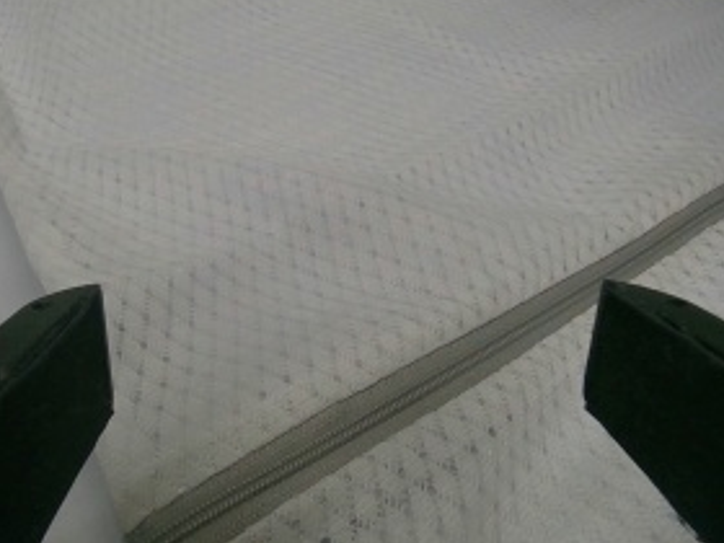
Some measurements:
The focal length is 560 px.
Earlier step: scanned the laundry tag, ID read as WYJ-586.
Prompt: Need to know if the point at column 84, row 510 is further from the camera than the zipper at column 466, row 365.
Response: nope

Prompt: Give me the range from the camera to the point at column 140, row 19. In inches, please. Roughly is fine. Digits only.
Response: 10

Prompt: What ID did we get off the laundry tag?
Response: It was WYJ-586.

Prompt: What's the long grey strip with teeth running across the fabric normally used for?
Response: It's used to open and close an item made of fabric.

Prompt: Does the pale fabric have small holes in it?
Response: Yes, it has a pattern of small holes all over.

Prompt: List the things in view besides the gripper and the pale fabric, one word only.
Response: Zipper

